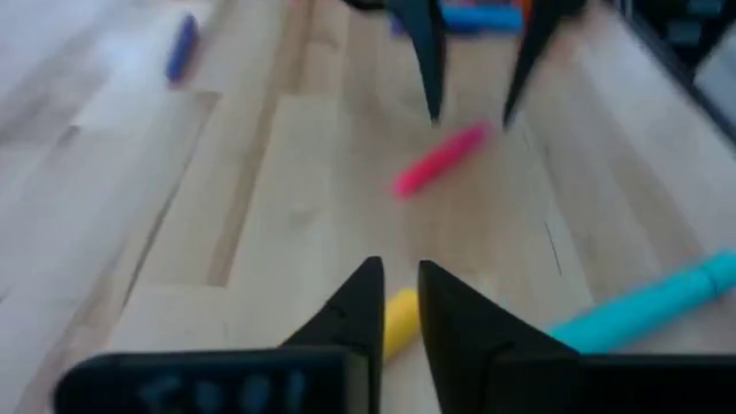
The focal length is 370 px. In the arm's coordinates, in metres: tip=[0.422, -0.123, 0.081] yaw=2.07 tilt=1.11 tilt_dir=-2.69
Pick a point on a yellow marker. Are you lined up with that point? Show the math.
Yellow marker: pixel (399, 322)
Spot straight below the gripper: (382, 359)
Error right in the picture ≈ 0.006 m
Error up in the picture ≈ 0.009 m
Picture right, in the arm's axes = (cos(yaw), sin(yaw)) = (cos(2.07), sin(2.07)) = (-0.479, 0.878)
Picture up, in the arm's axes = (-sin(yaw), cos(yaw)) = (-0.878, -0.479)
Move = error right × picture right + error up × picture up = 0.006 × (-0.479, 0.878) + 0.009 × (-0.878, -0.479) = (-0.011, 0.001) m
Goal = tip + move = (0.422, -0.123) + (-0.011, 0.001) = (0.411, -0.122) m
Distance to move = √((-0.011)² + 0.001²) = 0.011 m
Lined up (within 0.02 m)? 0.011 < 0.02, so yes
